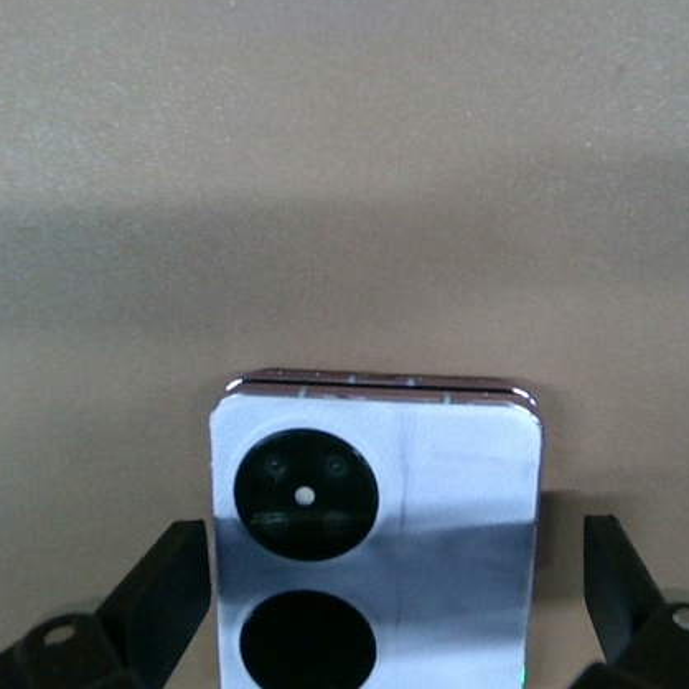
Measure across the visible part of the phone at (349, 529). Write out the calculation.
Real size ≈ 7.0 cm
Endpoints: (215, 529), (534, 529)
Size in the image = 534 − 215 = 319 px
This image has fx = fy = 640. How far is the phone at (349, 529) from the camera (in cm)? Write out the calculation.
Depth = focal length × real size ÷ size in the image = 640 × 7.0 ÷ 319 = 14.0 cm
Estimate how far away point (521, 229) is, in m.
0.142
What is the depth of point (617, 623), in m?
0.122
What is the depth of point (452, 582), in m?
0.142
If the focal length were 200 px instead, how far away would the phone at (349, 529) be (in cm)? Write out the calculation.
Depth = focal length × real size ÷ size in the image = 200 × 7.0 ÷ 319 = 4.4 cm
